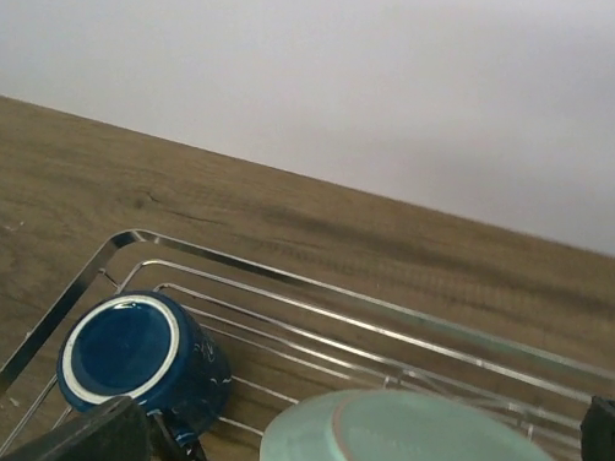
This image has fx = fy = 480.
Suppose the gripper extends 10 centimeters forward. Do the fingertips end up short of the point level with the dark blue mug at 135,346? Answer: yes
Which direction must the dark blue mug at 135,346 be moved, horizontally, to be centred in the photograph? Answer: right
